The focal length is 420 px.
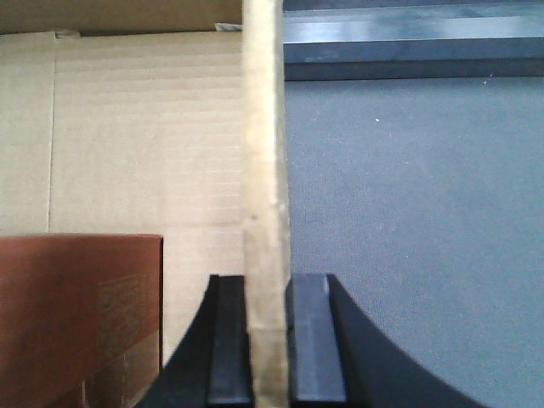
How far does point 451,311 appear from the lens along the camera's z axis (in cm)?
47.2

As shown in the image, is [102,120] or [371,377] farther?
[102,120]

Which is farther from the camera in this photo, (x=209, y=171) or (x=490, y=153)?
(x=490, y=153)

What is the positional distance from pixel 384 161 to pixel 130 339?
1.533ft

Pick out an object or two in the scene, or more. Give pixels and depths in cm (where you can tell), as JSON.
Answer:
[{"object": "dark rail", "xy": [409, 51]}, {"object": "reddish-brown smaller box", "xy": [76, 314], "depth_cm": 15.5}]

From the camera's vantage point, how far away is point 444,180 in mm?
574

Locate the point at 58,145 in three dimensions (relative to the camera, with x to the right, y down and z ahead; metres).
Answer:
(-0.142, -0.029, 0.281)

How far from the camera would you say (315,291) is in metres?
0.10

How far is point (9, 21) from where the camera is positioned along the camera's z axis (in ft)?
0.90

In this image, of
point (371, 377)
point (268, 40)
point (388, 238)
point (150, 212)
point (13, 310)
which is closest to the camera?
point (371, 377)

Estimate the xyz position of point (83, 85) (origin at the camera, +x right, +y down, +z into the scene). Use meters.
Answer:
(-0.127, -0.071, 0.286)

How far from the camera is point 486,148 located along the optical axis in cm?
60.6

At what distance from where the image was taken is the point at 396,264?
1.663ft

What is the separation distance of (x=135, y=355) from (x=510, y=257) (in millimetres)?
458

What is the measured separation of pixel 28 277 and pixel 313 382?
0.315 feet

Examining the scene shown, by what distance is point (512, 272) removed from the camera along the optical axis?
492 mm

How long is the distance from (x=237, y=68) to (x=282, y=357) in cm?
23.4

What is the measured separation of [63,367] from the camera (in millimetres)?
148
